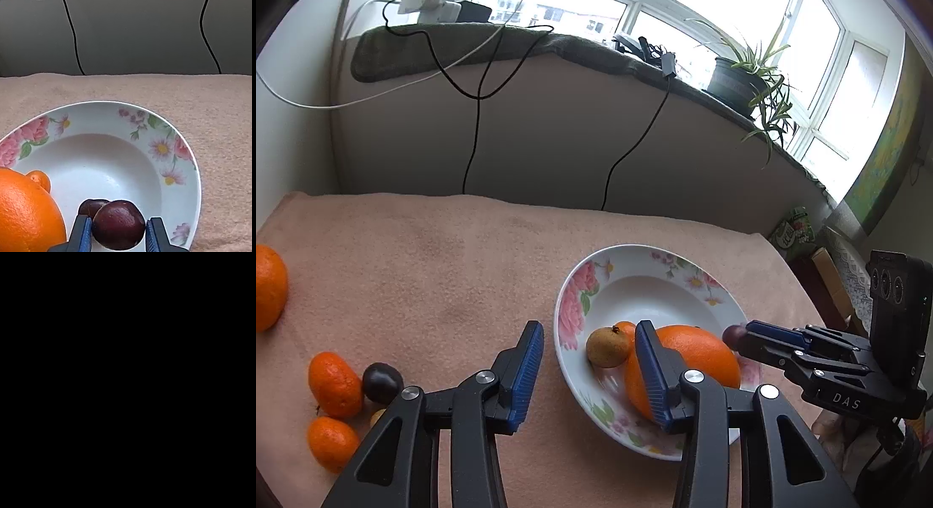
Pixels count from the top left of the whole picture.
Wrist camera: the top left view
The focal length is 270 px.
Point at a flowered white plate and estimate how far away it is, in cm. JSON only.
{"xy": [184, 161], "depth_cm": 15.9}
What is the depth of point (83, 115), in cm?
21.8
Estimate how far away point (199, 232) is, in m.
0.156
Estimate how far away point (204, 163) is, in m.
0.190
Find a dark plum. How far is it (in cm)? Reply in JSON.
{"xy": [119, 226], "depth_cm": 11.0}
